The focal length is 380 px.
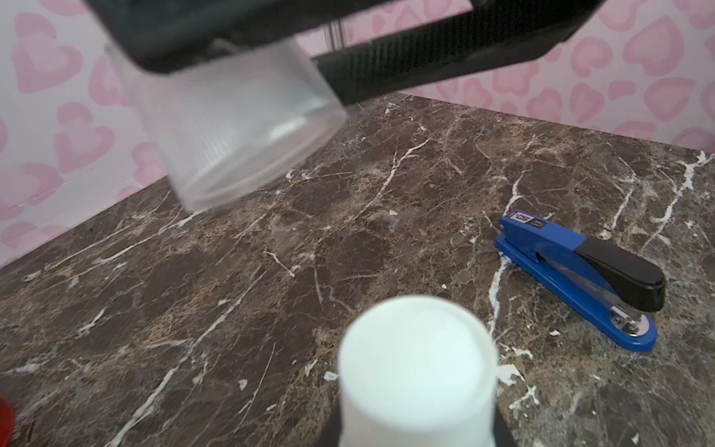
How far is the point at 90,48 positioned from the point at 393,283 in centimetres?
47.0

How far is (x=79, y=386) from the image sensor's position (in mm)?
352

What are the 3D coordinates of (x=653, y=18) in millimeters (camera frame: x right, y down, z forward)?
(405, -262, 440)

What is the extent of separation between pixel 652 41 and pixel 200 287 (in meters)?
0.64

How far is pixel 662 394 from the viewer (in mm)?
250

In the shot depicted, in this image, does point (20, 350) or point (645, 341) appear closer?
point (645, 341)

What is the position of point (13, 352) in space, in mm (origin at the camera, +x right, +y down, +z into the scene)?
(-295, 101, 393)

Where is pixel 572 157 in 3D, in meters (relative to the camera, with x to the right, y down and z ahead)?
(0.289, -0.082, 0.467)

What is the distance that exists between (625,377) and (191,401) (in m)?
0.32

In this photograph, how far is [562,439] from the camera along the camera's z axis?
0.25 m

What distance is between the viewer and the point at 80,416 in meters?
0.33

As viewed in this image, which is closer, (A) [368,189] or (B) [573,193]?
(B) [573,193]

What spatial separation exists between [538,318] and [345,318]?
167mm

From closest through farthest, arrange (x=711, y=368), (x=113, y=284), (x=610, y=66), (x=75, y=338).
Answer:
(x=711, y=368), (x=75, y=338), (x=113, y=284), (x=610, y=66)

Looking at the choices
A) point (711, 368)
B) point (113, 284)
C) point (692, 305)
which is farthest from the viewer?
point (113, 284)

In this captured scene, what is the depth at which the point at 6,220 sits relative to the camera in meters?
0.51

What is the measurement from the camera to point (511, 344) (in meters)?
0.30

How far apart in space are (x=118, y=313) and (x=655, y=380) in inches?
18.09

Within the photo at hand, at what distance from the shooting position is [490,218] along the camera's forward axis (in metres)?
0.41

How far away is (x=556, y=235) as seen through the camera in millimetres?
309

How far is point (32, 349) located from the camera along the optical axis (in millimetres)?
390

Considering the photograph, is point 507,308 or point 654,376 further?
point 507,308

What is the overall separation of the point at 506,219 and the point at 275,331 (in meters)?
0.23
